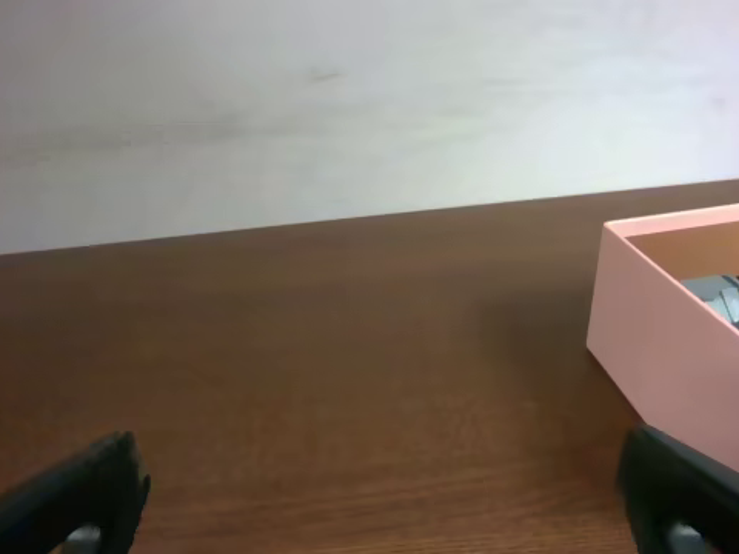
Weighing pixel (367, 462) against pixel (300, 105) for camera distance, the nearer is pixel (367, 462).
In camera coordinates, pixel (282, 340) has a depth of 42 cm.
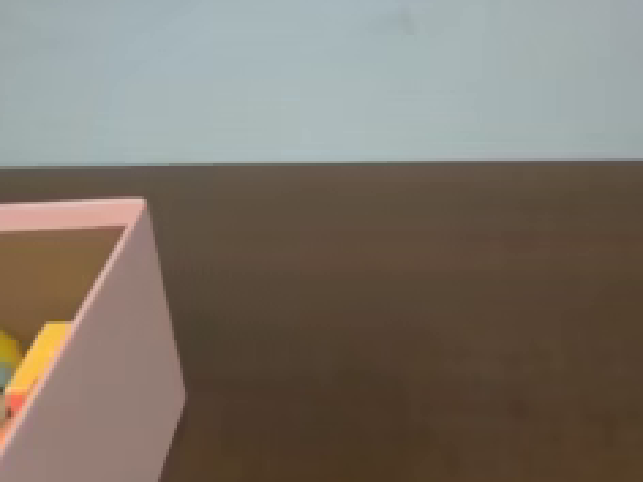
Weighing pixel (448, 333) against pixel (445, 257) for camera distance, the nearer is pixel (448, 333).
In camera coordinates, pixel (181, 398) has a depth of 40 cm.
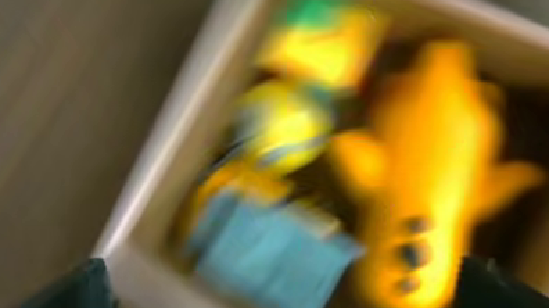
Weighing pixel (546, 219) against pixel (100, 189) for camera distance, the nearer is pixel (546, 219).
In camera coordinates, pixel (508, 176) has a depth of 23 cm.
